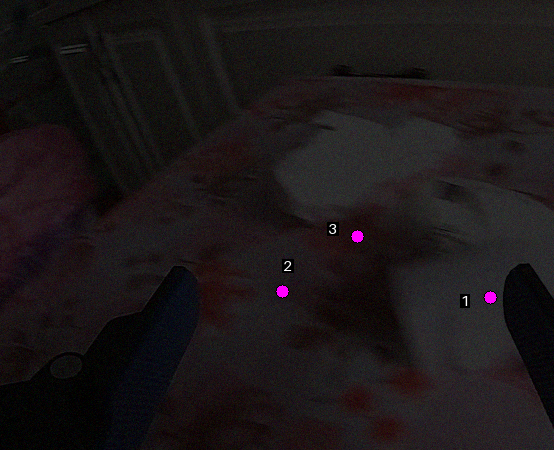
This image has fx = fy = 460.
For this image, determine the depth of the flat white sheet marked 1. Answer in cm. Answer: Looks like 16.7 centimeters.
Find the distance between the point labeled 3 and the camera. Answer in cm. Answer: It's roughly 29.8 centimeters from the lens.
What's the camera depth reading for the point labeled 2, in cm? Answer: The depth is 28.2 centimeters.
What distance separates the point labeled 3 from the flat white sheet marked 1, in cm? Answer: About 13.6 centimeters, straight-line.
